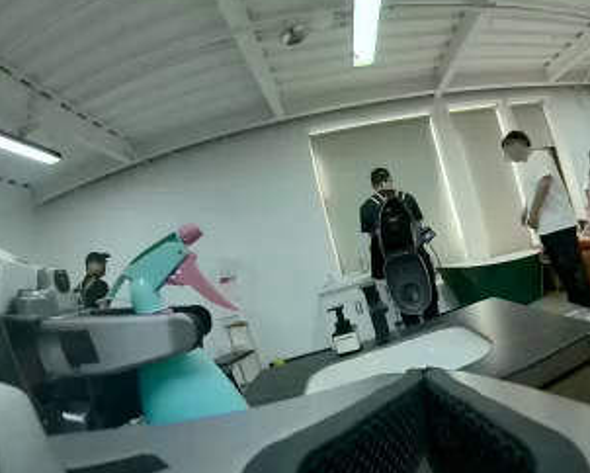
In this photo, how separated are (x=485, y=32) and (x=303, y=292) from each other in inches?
137.73

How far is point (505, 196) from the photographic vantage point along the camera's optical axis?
10.231 feet

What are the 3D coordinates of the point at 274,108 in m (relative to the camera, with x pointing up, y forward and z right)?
(1.355, 3.167, -0.280)

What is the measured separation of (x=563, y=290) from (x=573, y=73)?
336.4 centimetres

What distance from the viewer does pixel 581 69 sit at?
8.272 feet

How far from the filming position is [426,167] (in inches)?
133.38

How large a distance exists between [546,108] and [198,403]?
4.954 metres

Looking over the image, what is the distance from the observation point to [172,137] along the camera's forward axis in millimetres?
3590

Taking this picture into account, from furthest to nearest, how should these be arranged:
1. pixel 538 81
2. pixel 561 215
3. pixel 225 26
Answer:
1. pixel 538 81
2. pixel 225 26
3. pixel 561 215

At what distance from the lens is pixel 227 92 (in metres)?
3.067

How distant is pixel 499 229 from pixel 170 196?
160.94 inches

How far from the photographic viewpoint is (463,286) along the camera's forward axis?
2.631m

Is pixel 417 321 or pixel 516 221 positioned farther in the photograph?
pixel 516 221

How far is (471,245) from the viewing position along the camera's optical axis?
10.269ft

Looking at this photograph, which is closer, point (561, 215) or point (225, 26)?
point (561, 215)

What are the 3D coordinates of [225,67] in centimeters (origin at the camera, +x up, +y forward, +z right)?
(151.6, 266.0, -72.9)

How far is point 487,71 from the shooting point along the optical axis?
2921mm

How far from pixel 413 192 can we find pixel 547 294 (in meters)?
2.010

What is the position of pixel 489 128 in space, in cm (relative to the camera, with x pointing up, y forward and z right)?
(151.6, 321.8, 251.5)

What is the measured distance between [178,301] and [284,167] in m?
1.950

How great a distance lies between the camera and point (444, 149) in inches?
128.48

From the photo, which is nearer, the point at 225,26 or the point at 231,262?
the point at 225,26

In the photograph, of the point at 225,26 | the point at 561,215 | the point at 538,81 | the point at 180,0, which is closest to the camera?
the point at 561,215
